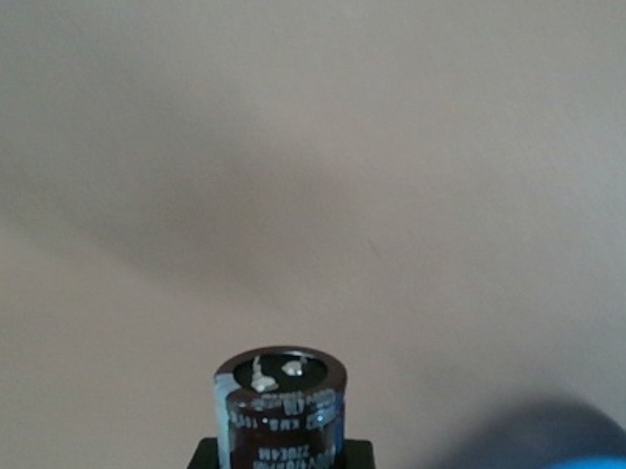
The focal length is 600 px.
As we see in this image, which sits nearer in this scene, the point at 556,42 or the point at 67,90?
the point at 556,42

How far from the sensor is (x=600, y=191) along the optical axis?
218mm

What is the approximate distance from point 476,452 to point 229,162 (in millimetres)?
161

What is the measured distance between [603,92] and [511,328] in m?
0.093

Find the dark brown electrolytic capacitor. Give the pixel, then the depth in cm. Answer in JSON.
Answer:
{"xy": [281, 448], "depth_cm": 12.5}

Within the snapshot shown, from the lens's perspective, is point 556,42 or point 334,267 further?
point 334,267

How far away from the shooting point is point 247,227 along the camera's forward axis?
240 mm

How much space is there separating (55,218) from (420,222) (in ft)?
0.490

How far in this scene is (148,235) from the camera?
0.812 ft

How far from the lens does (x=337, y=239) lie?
237mm

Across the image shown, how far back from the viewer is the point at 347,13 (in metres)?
0.214

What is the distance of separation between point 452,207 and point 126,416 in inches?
6.85

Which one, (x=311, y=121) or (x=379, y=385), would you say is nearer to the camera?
(x=311, y=121)

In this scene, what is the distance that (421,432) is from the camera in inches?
10.05

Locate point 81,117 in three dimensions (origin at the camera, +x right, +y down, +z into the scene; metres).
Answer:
(-0.090, -0.045, 0.238)

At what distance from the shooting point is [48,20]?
0.229 meters

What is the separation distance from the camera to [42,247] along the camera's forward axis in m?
0.256

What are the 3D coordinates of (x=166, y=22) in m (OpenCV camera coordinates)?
(-0.053, -0.077, 0.223)
